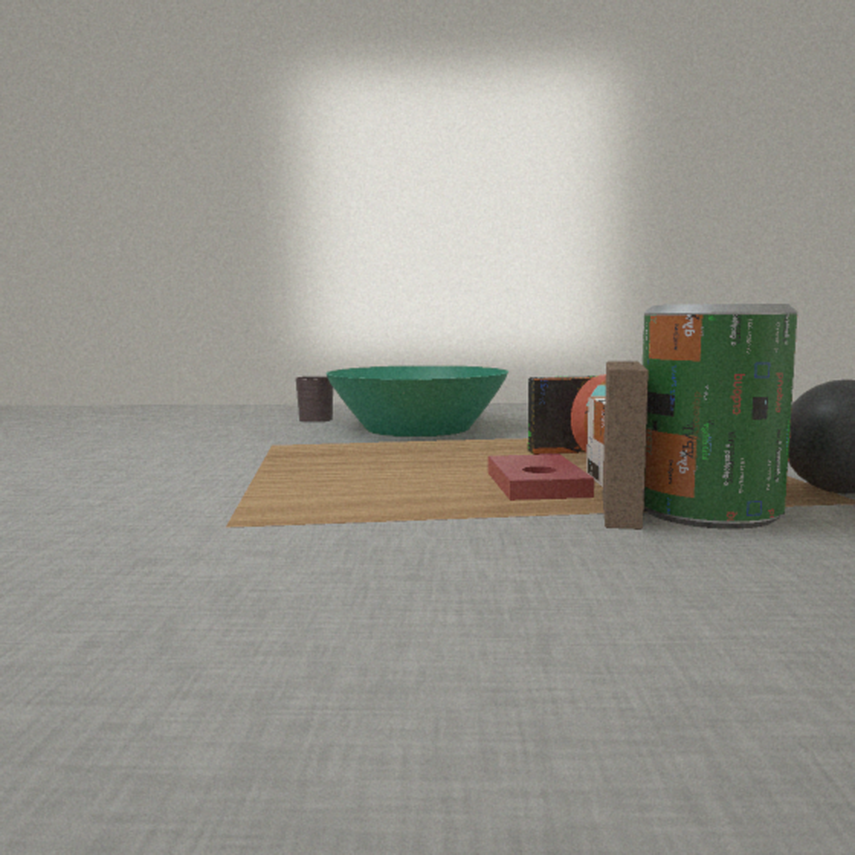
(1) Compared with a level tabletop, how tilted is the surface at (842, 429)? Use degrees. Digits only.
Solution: 75
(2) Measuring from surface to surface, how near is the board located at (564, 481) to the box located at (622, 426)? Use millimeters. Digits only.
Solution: 6
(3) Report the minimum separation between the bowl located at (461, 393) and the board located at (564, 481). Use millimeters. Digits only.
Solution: 130
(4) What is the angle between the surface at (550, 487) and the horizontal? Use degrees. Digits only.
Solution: 88
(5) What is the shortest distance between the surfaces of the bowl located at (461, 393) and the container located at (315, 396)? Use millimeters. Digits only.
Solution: 24
